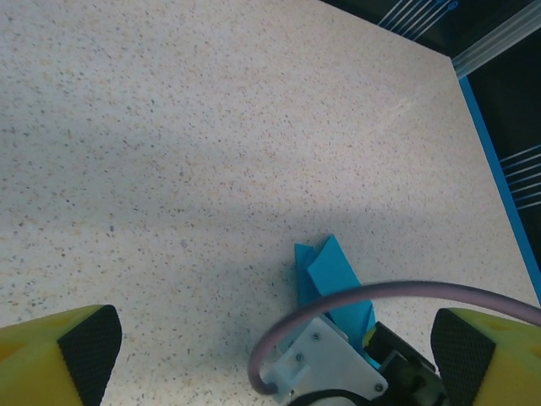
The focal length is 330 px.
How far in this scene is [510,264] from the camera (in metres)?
0.593

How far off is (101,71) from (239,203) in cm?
19.2

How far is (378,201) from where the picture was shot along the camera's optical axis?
467mm

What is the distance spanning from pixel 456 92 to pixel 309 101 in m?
0.445

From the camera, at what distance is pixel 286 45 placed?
1.580ft

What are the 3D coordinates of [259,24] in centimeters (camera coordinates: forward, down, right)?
(46.6, -25.3, -1.6)

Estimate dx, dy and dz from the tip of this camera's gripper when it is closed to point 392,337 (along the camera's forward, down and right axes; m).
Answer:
(0.179, 0.078, 0.101)

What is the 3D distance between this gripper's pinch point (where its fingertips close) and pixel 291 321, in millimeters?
168

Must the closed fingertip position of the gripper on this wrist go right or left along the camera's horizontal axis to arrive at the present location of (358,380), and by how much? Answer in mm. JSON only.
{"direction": "right", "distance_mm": 58}

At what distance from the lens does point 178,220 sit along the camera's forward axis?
316mm

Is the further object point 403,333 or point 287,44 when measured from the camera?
point 287,44

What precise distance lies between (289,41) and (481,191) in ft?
1.503

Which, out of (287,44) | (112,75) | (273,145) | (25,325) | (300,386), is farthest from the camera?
(287,44)

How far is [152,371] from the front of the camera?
0.264 metres

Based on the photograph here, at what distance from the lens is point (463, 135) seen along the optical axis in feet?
2.182

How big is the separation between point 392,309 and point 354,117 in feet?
0.929

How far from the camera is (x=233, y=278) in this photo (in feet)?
1.063

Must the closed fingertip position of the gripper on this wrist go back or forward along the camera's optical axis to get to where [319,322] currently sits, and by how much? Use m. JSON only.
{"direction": "forward", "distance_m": 0.145}

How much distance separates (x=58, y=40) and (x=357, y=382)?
39.4 centimetres

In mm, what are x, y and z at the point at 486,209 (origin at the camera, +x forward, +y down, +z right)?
(614, 13, 407)

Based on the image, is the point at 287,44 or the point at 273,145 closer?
the point at 273,145

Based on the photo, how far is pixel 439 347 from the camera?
9.0 cm

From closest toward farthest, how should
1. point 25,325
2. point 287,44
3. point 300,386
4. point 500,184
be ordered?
point 25,325, point 300,386, point 287,44, point 500,184

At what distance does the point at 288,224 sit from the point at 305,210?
0.033 metres

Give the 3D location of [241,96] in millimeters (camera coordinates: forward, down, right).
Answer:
(406, -130, -36)

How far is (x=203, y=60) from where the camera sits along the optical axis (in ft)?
1.294

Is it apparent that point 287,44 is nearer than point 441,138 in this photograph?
Yes
